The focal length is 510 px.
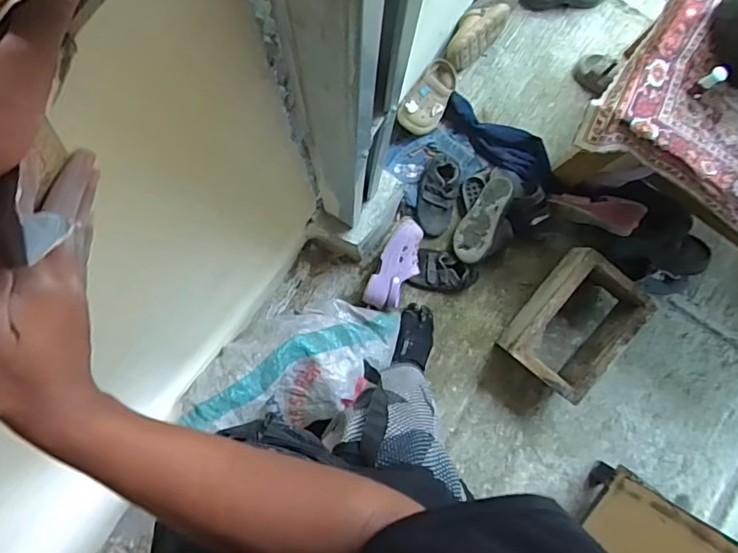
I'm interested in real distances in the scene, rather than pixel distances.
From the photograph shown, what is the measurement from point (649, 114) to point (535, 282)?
0.506m

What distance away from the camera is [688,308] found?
4.582 feet

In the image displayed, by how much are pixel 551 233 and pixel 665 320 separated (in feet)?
1.297

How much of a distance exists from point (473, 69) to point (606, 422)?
99.9 cm

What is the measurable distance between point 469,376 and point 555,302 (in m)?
0.300

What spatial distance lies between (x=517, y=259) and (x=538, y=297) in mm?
134

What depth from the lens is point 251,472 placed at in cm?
30.3

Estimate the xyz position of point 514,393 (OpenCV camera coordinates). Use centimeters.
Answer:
(37.0, 29.8, 130.6)

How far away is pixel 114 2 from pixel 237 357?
2.941 feet

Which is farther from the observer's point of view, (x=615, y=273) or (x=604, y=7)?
(x=604, y=7)

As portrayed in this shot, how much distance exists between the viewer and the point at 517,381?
51.24 inches

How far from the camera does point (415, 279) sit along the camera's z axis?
4.276ft

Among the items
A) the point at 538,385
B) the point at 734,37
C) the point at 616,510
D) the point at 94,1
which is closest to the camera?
the point at 94,1

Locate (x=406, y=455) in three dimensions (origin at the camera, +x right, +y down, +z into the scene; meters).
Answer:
(0.040, 0.195, 0.558)

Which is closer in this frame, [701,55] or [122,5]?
[122,5]

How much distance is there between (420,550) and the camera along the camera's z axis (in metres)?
0.240

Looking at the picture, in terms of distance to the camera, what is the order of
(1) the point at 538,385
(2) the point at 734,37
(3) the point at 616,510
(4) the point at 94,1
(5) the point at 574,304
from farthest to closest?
(5) the point at 574,304 → (1) the point at 538,385 → (3) the point at 616,510 → (2) the point at 734,37 → (4) the point at 94,1

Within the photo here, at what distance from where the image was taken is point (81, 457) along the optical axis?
11.11 inches

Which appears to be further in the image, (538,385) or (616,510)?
(538,385)

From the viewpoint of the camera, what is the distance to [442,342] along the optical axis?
1318 mm

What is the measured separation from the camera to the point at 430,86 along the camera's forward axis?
127.7cm

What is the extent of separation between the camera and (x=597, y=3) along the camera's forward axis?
1.502 meters

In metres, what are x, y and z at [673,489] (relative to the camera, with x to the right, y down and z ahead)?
(0.793, 0.556, 1.336)
